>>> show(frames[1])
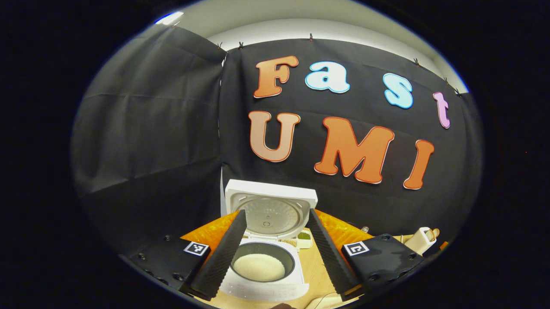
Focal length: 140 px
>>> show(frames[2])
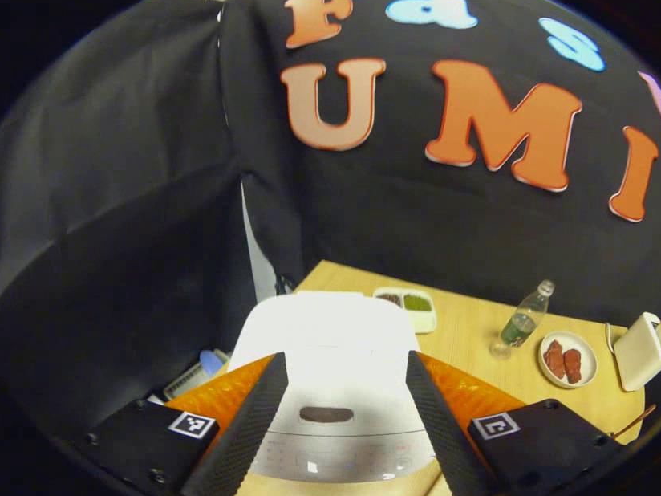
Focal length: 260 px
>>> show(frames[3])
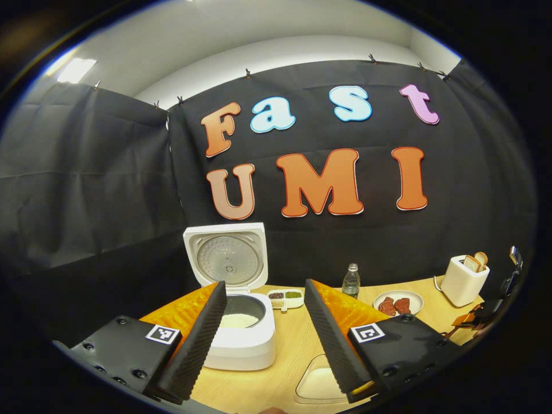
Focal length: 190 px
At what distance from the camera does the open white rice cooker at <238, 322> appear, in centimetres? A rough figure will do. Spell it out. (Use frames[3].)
Forty-eight centimetres.
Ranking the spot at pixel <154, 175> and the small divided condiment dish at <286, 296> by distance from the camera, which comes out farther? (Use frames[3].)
The spot at pixel <154, 175>.
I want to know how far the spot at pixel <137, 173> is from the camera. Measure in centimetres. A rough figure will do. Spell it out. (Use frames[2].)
Forty-nine centimetres.
